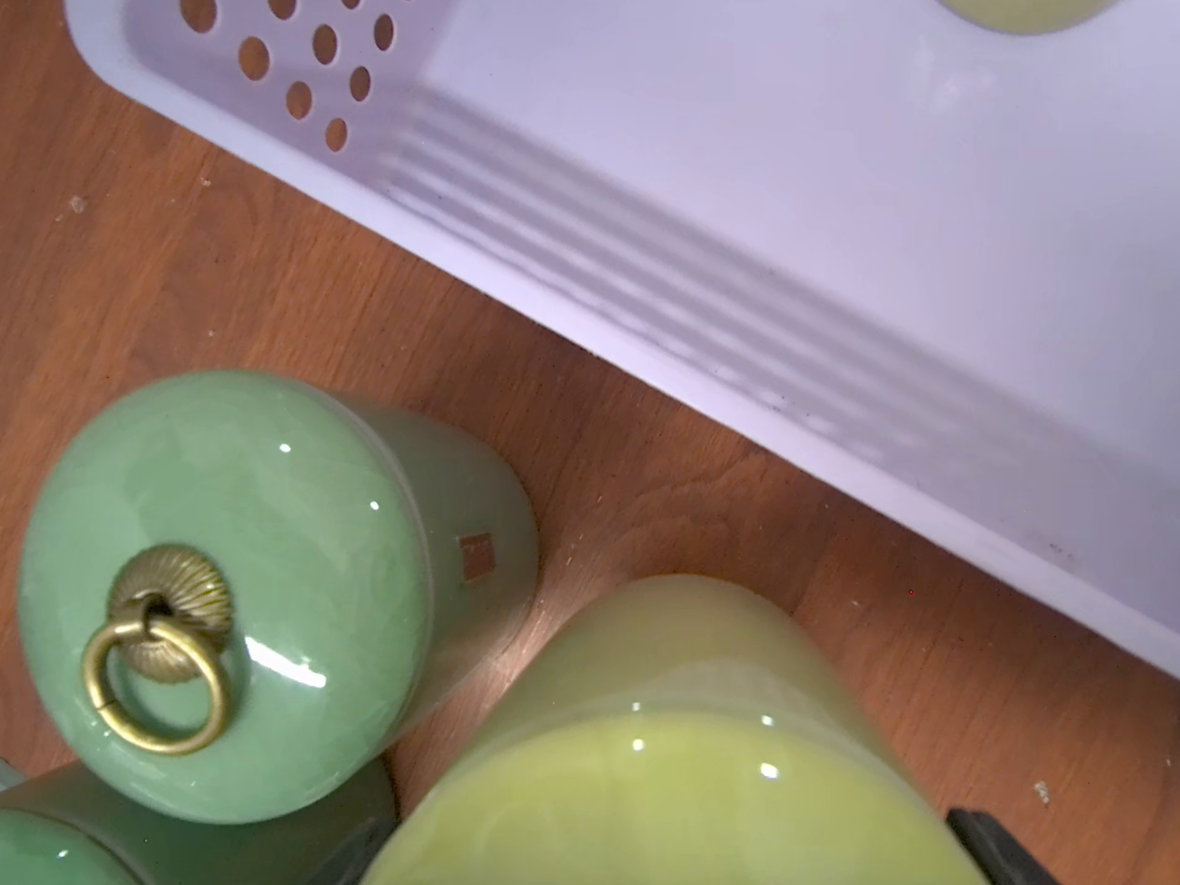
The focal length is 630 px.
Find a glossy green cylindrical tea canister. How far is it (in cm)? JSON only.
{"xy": [280, 547], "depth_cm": 10.6}
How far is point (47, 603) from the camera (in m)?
0.109
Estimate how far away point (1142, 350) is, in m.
0.181
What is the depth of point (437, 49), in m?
0.193
